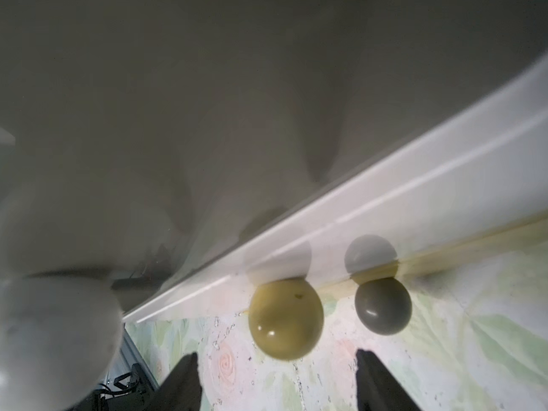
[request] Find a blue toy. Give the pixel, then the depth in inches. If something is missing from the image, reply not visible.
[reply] not visible
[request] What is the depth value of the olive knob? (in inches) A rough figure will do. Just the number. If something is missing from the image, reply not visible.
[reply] 4
